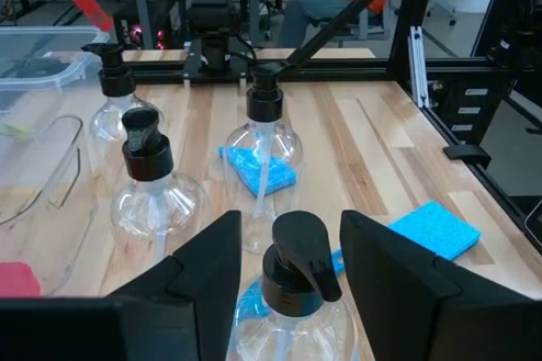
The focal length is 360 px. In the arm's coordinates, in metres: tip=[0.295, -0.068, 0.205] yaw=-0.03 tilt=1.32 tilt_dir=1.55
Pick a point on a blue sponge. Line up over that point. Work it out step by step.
Blue sponge: pixel (430, 225)
Spot straight below the gripper: (292, 292)
Offset right in the picture: about 0.165 m
Offset up in the picture: about 0.199 m
Picture right, in the arm's axes = (cos(yaw), sin(yaw)) = (cos(-0.03), sin(-0.03)) = (1.000, -0.030)
Picture up, in the arm's axes = (-sin(yaw), cos(yaw)) = (0.030, 1.000)
Move = offset right * picture right + offset up * picture up = 0.165 * (1.000, -0.030) + 0.199 * (0.030, 1.000) = (0.171, 0.194) m
New position = tip + move = (0.295, -0.068) + (0.171, 0.194) = (0.466, 0.126) m
Distance to move = sqrt(0.171^2 + 0.194^2) = 0.259 m
Already lined up (within 0.02 m)? 0.259 >= 0.02, so no
